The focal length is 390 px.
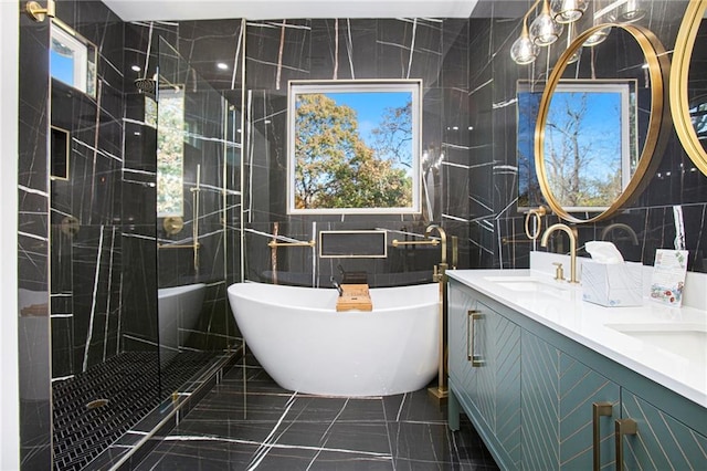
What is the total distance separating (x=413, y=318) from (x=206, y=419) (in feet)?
4.21

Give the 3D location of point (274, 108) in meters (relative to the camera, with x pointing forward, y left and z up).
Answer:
(3.11, 0.64, 1.02)

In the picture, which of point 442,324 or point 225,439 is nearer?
point 225,439

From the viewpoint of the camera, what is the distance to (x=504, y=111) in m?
2.45

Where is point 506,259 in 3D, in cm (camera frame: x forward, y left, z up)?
(240, -95, -15)

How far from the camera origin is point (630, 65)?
1.37m

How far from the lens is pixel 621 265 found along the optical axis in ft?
3.82

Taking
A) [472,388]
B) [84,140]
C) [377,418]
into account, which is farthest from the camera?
[84,140]

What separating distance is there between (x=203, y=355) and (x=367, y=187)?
5.70 ft

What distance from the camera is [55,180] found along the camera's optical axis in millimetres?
2490

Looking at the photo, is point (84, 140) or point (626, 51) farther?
point (84, 140)

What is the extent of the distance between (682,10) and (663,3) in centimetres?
11

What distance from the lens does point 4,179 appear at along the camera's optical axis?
94cm

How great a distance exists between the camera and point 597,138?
1.58 meters

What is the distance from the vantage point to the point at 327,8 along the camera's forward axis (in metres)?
2.93

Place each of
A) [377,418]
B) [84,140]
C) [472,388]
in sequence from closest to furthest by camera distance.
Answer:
1. [472,388]
2. [377,418]
3. [84,140]

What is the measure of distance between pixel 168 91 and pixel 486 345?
2197mm

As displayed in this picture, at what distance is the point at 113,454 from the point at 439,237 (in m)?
2.41

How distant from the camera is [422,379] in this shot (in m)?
2.43

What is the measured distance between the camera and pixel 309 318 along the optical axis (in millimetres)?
2264

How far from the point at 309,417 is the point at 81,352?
1.73 meters

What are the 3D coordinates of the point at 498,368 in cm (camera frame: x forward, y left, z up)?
(136, -51, -47)

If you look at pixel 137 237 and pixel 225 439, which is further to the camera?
pixel 137 237
